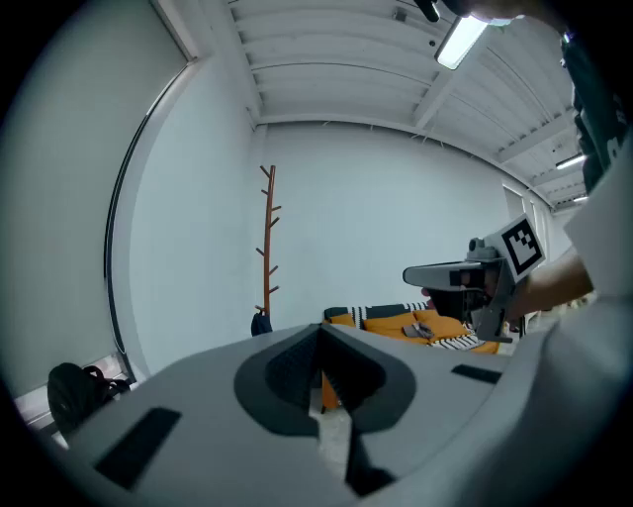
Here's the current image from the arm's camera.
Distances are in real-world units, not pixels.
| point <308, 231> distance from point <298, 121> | 4.2 feet |
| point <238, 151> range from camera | 3.6 feet |
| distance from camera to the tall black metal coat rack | not in view |
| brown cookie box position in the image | not in frame |
